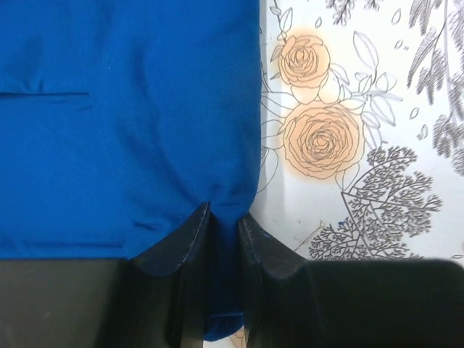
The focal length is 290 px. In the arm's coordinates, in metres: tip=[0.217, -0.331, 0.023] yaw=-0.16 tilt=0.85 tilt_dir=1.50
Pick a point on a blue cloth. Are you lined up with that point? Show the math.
Blue cloth: at (129, 98)
Where the gripper would land, going straight down: (223, 211)
Offset right in the image ≈ -0.048 m
Offset up in the image ≈ 0.058 m
Image right, in the arm's axes = (cos(yaw), sin(yaw)) = (cos(-0.16), sin(-0.16)) = (0.987, -0.159)
Image up, in the arm's axes = (-sin(yaw), cos(yaw)) = (0.159, 0.987)
Move = offset right × image right + offset up × image up = -0.048 × (0.987, -0.159) + 0.058 × (0.159, 0.987) = (-0.038, 0.065) m
New position = tip + move = (0.217, -0.331) + (-0.038, 0.065) = (0.179, -0.266) m
Length of the move = √((-0.038)² + 0.065²) = 0.075 m
Lined up (within 0.02 m)? 0.075 ≥ 0.02, so no
